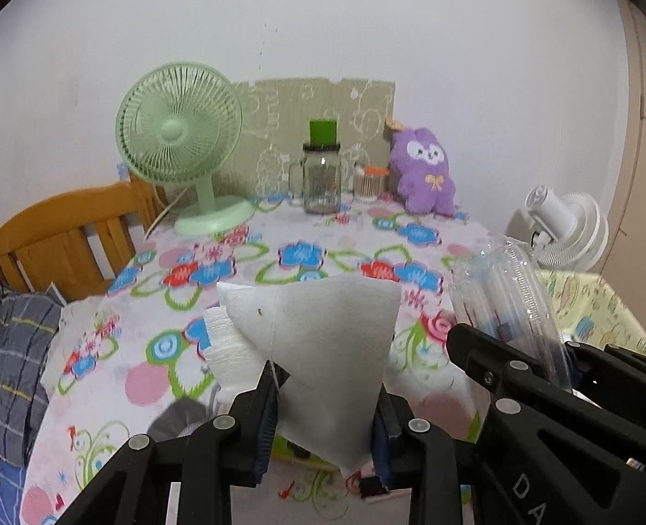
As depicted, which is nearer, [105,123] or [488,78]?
[105,123]

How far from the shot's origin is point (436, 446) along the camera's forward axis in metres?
0.059

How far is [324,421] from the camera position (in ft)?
0.263

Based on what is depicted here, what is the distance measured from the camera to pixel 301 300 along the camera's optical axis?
0.297ft

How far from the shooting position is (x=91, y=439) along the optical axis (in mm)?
168

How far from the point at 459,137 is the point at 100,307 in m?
0.851

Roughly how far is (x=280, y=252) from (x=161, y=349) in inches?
9.21

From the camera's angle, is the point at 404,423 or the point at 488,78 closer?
the point at 404,423

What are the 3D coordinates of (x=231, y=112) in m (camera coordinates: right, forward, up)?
(-0.141, 0.391, 0.239)

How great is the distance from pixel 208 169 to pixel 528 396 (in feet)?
1.629

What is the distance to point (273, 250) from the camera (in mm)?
450

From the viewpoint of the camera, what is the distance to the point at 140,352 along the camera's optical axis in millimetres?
269

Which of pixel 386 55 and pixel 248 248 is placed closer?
pixel 248 248

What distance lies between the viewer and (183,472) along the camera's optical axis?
47 millimetres

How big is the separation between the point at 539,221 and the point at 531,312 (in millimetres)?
766

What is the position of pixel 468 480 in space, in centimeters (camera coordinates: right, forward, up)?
(4.0, 5.2, -5.7)

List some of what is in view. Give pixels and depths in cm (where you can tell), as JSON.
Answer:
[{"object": "purple plush toy", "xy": [423, 169], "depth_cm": 56.0}, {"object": "green desk fan", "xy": [180, 138], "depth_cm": 37.2}, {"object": "white foam sheet", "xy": [329, 342], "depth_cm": 8.4}, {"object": "flowered tablecloth", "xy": [268, 259], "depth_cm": 42.9}, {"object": "glass jar", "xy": [320, 179]}]

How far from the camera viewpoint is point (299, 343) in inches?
3.50
